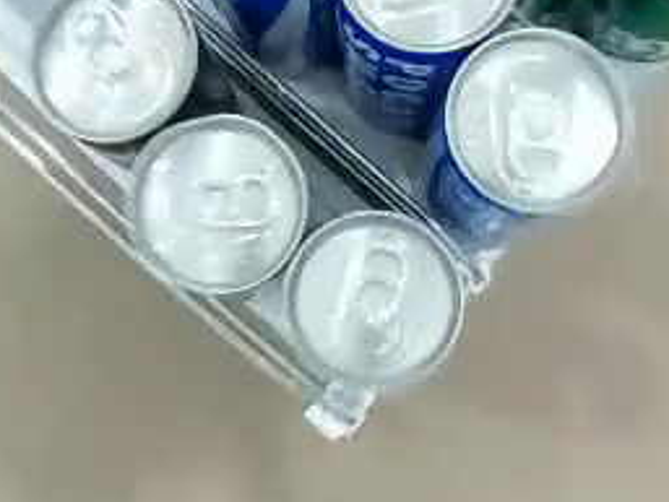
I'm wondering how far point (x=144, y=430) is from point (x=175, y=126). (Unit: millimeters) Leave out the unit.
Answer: 173
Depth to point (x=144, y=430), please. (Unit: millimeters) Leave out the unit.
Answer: 394
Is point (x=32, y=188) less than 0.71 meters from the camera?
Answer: yes
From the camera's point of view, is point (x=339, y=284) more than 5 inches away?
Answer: yes
